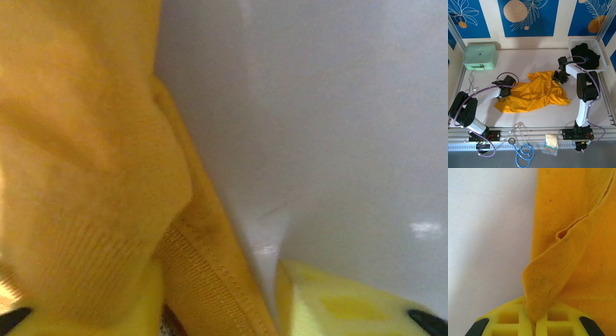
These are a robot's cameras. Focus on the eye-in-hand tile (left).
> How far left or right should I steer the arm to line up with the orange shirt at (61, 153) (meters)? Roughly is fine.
0.03 m to the left
